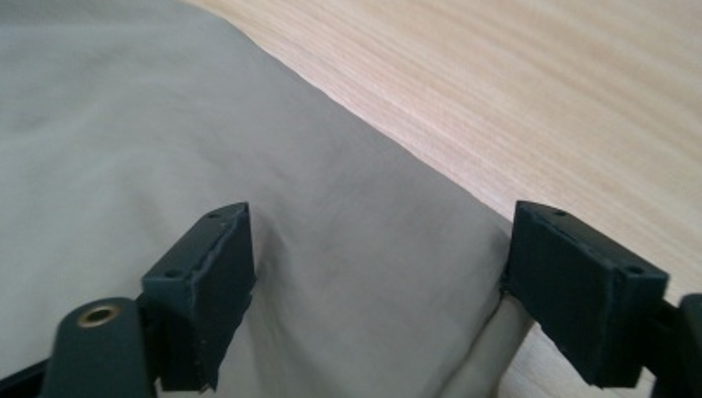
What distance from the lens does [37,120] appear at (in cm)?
16.1

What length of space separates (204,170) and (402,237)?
80 mm

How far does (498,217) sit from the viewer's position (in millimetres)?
127

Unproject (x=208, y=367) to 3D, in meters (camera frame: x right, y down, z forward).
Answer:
(-0.027, 0.032, 0.071)

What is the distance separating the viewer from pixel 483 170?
0.15 m

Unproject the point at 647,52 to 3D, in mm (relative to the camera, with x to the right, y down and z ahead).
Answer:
(138, -68, 175)

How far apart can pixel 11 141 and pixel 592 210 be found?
9.15 inches

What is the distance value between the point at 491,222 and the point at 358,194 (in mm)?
45

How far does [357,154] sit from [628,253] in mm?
94

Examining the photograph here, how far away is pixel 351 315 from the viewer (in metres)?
0.10

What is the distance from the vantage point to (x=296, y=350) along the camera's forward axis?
3.84 inches

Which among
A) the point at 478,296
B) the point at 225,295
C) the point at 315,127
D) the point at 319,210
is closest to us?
the point at 225,295

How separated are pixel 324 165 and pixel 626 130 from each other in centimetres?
12.6

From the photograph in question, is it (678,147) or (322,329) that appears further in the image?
(678,147)

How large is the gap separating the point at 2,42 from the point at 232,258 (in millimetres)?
187

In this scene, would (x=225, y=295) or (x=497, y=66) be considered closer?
(x=225, y=295)

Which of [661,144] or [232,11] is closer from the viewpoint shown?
[661,144]

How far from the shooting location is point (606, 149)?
152 millimetres

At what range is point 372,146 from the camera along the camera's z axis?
0.499ft

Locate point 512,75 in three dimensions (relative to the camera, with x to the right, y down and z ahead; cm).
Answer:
(7.3, -5.6, 16.9)

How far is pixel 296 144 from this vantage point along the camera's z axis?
0.493ft

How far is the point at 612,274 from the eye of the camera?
0.07m

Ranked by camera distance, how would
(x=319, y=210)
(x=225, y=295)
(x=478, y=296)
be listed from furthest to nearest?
1. (x=319, y=210)
2. (x=478, y=296)
3. (x=225, y=295)
